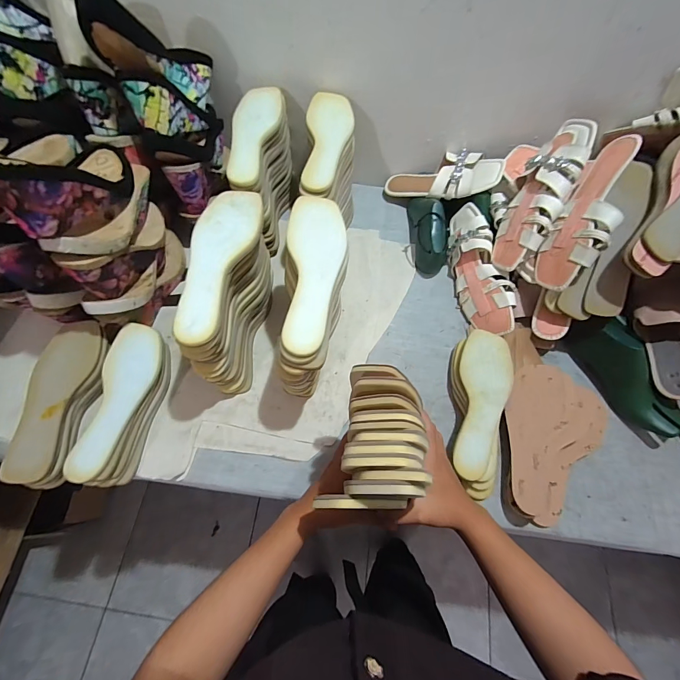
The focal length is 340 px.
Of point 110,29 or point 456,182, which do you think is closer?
point 110,29

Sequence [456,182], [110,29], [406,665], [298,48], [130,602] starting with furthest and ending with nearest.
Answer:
[130,602]
[456,182]
[298,48]
[110,29]
[406,665]

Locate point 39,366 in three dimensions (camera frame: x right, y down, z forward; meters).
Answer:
(-0.461, 0.041, 0.518)

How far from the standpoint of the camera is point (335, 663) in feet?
0.781

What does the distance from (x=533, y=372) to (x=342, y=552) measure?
2.988 feet

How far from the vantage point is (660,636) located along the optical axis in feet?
3.346

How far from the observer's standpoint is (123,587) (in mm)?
1069

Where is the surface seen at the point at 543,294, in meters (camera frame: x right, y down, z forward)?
(0.357, -0.080, 0.592)

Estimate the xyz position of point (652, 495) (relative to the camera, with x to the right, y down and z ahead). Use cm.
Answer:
(49.9, 24.8, 53.9)

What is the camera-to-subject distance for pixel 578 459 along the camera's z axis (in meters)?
0.553

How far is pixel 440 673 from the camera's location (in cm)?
24.7

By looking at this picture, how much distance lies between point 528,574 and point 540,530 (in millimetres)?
196

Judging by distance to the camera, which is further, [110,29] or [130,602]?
[130,602]

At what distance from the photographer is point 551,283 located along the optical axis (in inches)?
22.11

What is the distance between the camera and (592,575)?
108.7 centimetres

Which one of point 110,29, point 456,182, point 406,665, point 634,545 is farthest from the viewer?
point 456,182

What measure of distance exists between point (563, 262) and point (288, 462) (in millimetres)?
545

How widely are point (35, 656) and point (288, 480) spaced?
1.172 meters

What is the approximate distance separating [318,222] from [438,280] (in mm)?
340

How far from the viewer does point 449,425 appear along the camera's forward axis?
580mm

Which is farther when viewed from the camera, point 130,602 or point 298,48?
point 130,602

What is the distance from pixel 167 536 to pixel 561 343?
4.258ft

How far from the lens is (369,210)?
30.38 inches
